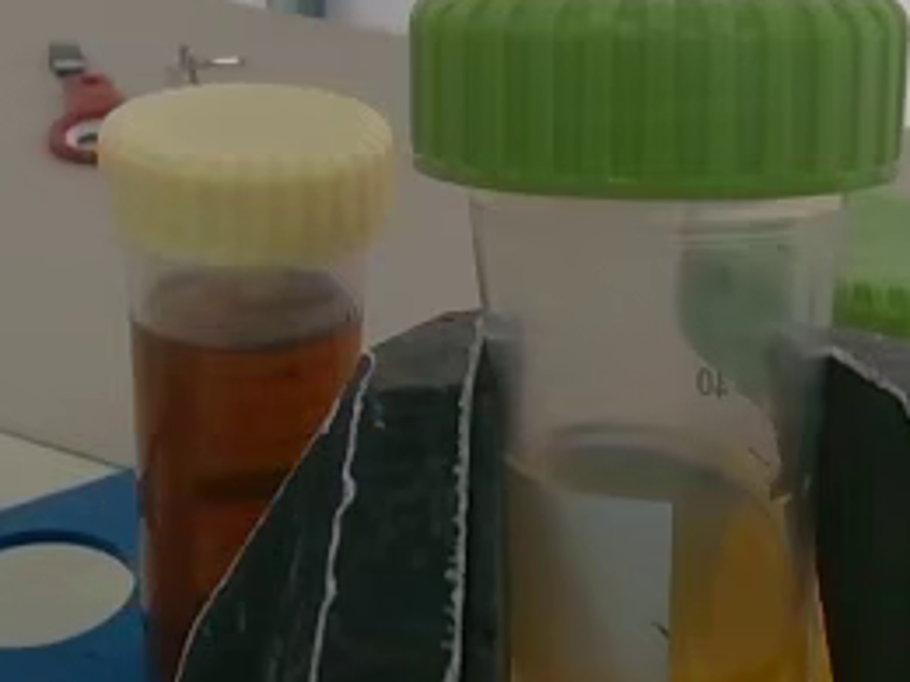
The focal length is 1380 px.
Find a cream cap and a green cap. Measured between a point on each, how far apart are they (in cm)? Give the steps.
Cream cap: pixel (239, 173), depth: about 14.9 cm
Green cap: pixel (596, 89), depth: about 7.8 cm
Difference across the image: about 3.6 cm
Depth difference = 14.9 - 7.8 = 7.1 cm
Distance = sqrt(difference across the image^2 + depth difference^2) = sqrt(3.6^2 + 7.1^2) = 8.0 cm
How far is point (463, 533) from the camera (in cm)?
7.0
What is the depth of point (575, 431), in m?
0.087
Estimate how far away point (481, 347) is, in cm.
9.2
